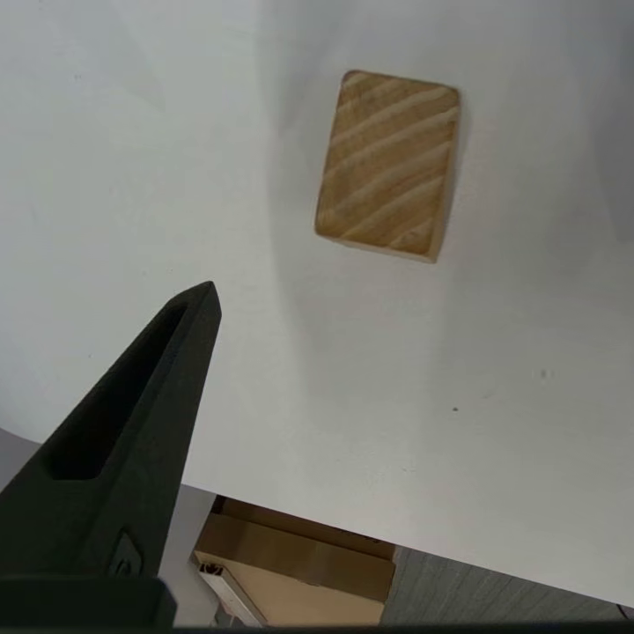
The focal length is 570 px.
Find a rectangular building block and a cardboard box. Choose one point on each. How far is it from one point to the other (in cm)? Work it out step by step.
Rectangular building block: at (388, 166), depth ≈ 11.8 cm
Cardboard box: at (294, 563), depth ≈ 86.0 cm
Offset across the image ≈ 42.5 cm
Depth offset = 86.0 − 11.8 = 74.2 cm
Total distance = √(offset across the image² + depth offset²) = √(42.5² + 74.2²) = 85.5 cm
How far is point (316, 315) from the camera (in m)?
0.181
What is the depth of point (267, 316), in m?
0.188
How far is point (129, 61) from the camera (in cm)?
13.0
